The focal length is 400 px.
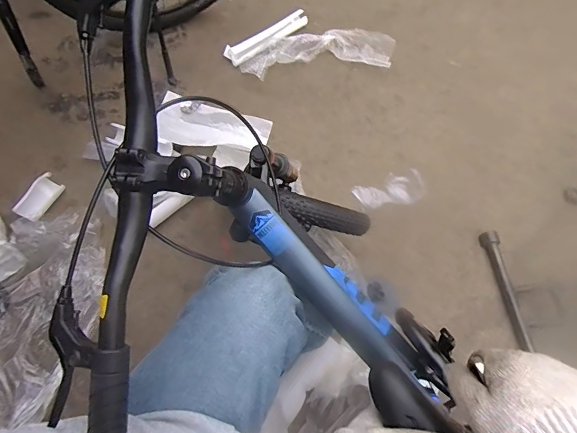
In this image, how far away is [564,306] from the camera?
98.7cm

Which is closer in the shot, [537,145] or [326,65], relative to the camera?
[537,145]

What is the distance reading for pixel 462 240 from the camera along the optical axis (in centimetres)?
109.3

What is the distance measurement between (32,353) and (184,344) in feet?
2.077

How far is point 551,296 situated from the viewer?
39.40 inches

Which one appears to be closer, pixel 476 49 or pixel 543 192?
pixel 543 192

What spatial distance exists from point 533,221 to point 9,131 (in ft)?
5.035

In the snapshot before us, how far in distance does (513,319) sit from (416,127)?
2.060 feet

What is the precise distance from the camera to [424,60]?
1.471m

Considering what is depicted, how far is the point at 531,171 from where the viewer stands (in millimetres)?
1191

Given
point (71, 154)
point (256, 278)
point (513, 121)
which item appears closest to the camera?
point (256, 278)

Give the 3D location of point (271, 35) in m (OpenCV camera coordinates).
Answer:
(-0.062, -0.633, 1.378)

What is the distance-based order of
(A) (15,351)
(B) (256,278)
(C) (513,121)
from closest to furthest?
(B) (256,278) < (A) (15,351) < (C) (513,121)

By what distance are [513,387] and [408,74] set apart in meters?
1.315

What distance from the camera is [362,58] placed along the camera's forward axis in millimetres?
1394

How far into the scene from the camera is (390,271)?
1.044m

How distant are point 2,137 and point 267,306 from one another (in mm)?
1129

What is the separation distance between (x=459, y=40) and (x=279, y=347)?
150.2cm

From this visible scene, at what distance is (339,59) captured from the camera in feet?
4.558

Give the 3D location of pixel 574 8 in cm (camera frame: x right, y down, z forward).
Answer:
(128.5, -93.7, 184.3)

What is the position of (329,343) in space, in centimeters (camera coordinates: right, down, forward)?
(8.9, 28.0, 87.9)

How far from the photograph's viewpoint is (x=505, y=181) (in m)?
1.154

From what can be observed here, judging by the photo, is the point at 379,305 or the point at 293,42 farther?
the point at 293,42
